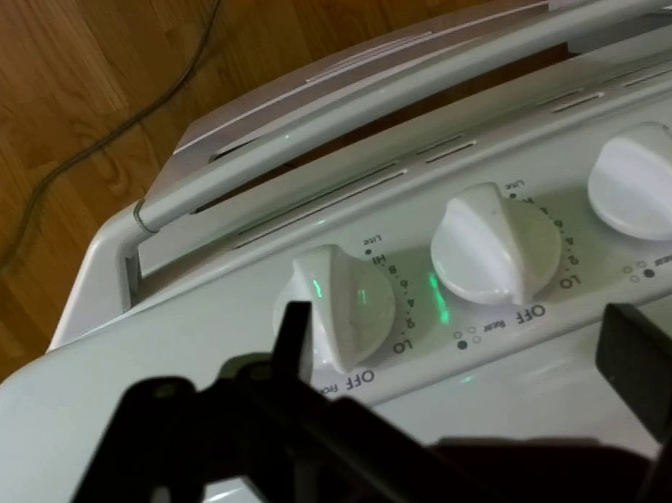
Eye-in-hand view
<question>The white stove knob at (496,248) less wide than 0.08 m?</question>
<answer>yes</answer>
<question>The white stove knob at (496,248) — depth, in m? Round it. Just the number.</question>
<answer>0.20</answer>
